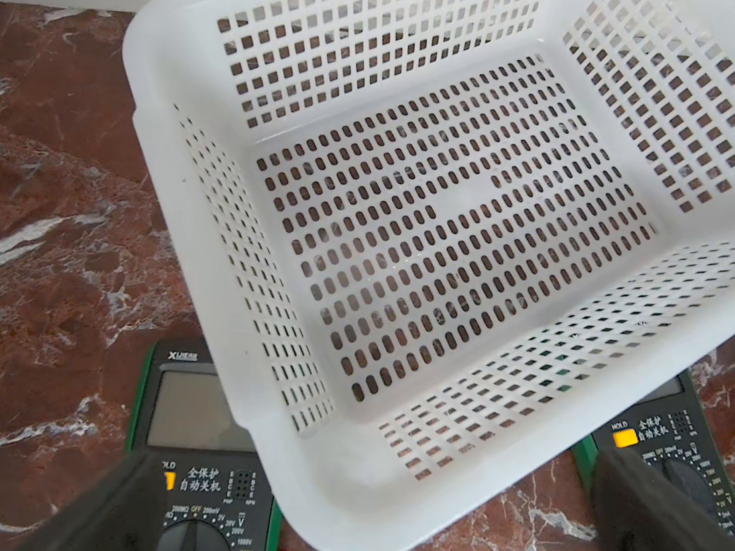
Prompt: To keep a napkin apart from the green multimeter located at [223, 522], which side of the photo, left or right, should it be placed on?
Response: right

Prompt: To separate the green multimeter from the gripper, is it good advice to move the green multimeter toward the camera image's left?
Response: yes

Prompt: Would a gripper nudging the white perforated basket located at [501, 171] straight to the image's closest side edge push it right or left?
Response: right

